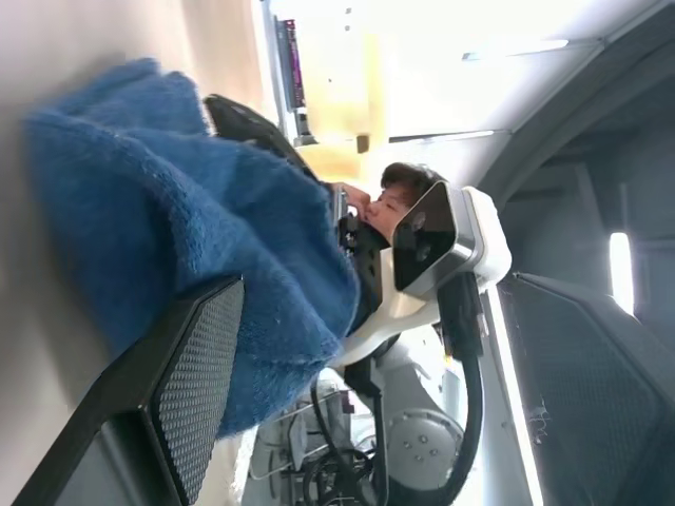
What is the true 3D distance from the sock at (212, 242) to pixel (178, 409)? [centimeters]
4 centimeters.
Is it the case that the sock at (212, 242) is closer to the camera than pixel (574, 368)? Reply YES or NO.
NO.
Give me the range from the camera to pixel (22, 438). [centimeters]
8 centimeters.
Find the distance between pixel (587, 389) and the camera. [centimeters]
7 centimeters.
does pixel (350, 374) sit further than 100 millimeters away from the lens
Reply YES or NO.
YES.
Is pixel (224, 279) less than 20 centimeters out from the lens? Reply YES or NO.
YES.
